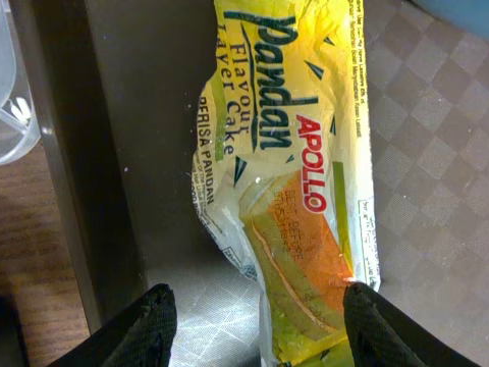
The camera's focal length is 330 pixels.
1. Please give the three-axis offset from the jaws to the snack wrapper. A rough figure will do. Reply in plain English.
Expressed in the hand's own frame, the displacement to the snack wrapper is 1 cm right, 3 cm up and 2 cm forward.
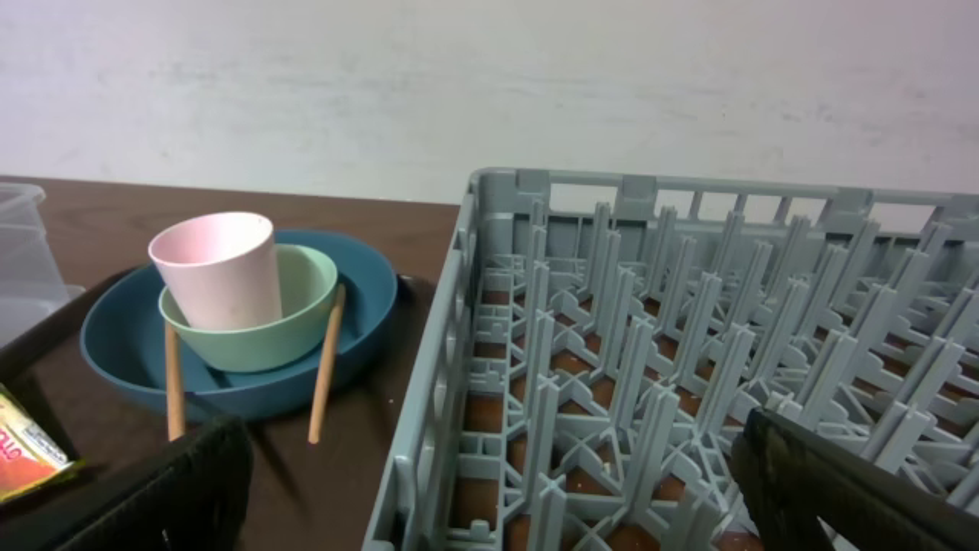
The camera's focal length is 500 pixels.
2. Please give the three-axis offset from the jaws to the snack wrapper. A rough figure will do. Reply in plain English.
Expressed in the hand's own frame, the displacement to the snack wrapper is 25 cm left, 14 cm down and 13 cm forward.
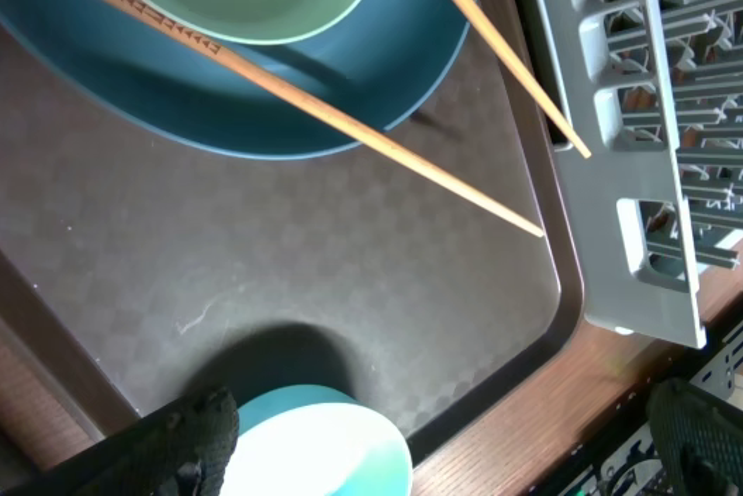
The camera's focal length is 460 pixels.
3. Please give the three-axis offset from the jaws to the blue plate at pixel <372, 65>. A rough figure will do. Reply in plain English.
Expressed in the hand's own frame, the displacement to the blue plate at pixel <372, 65> is 3 cm left, 5 cm up and 18 cm forward.
